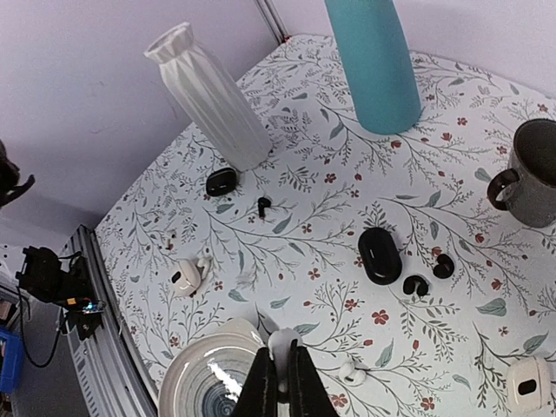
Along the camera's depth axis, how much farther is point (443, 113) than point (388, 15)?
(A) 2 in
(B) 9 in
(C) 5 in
C
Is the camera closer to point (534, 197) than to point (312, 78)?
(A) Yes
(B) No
A
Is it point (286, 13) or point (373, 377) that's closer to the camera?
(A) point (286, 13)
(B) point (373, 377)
B
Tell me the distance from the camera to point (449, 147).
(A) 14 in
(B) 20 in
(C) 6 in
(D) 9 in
A
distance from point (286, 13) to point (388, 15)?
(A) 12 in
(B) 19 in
B
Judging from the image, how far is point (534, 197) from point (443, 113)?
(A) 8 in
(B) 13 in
A
